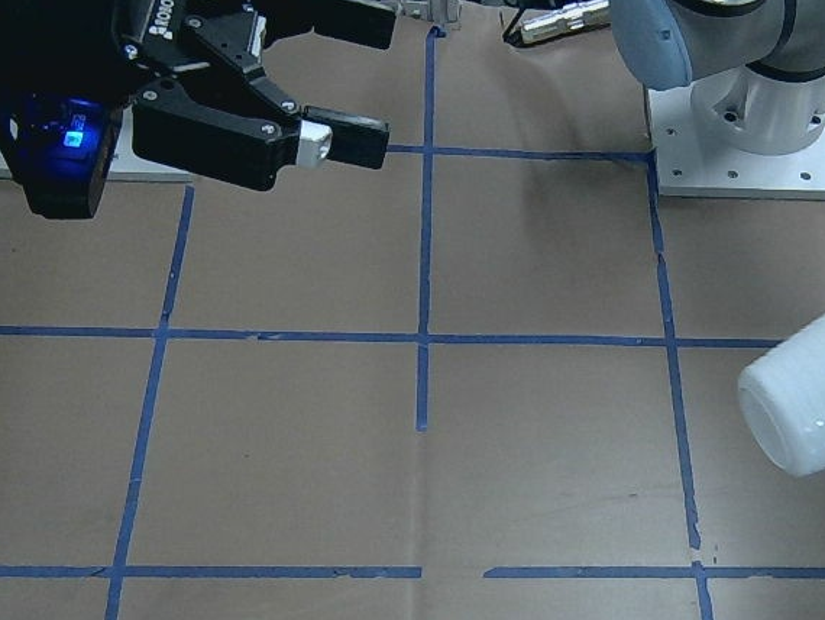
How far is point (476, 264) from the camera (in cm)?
101.7
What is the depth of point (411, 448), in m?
0.91
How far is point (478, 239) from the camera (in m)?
1.03
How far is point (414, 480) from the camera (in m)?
0.89
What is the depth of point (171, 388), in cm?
93.4
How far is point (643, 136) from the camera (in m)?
1.11
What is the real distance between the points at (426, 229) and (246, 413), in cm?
26.9
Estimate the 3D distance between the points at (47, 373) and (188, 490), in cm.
18.8
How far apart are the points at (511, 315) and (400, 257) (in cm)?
13.1
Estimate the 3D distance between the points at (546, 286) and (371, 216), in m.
0.20
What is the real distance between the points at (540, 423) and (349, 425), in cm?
17.5
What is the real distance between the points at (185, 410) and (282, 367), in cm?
9.6
